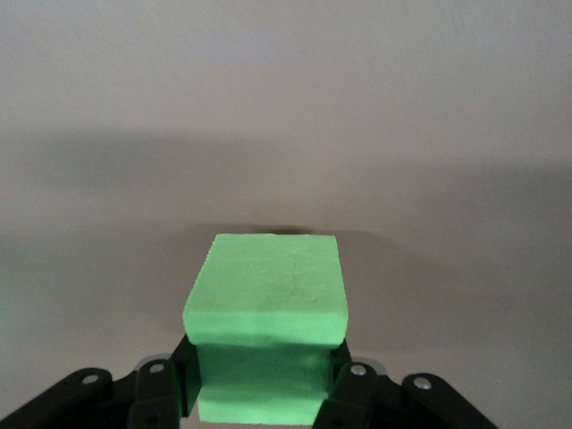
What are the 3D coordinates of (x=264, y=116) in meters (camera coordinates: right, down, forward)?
(-0.013, -0.053, 0.179)

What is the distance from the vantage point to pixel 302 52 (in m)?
0.167

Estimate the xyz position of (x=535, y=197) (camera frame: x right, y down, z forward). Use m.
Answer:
(0.132, -0.011, 0.184)

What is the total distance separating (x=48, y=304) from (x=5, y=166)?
0.096 metres

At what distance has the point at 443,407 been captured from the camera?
3.78 inches

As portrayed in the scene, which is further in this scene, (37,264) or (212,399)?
(37,264)

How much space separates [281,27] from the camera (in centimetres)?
16.3

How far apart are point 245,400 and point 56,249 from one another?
0.534 feet

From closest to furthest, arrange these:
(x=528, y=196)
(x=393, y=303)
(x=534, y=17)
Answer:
(x=534, y=17), (x=528, y=196), (x=393, y=303)

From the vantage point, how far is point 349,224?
0.197 metres

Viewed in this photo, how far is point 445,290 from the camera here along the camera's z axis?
0.207 metres

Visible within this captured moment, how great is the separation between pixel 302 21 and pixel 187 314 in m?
0.140

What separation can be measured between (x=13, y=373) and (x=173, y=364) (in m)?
0.235

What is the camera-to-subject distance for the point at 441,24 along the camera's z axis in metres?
0.158

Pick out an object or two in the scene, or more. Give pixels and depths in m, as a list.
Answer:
- smooth green foam cube (265, 312): 0.122 m

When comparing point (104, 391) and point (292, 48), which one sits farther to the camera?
point (292, 48)

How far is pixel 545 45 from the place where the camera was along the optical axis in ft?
0.518

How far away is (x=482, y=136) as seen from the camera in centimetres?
17.4
